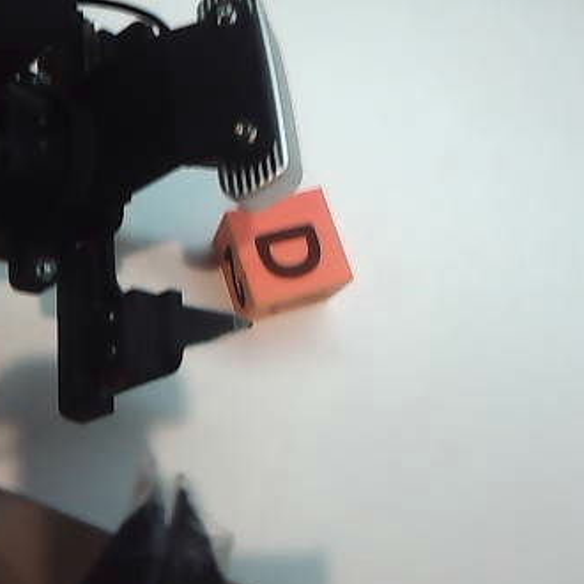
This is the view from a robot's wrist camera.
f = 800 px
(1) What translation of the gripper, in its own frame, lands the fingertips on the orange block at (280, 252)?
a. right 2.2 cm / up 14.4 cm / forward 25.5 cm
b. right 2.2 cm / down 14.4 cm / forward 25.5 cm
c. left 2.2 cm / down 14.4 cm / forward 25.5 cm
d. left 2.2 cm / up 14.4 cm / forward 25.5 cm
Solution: b
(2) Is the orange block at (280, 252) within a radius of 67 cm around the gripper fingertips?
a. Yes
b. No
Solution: a
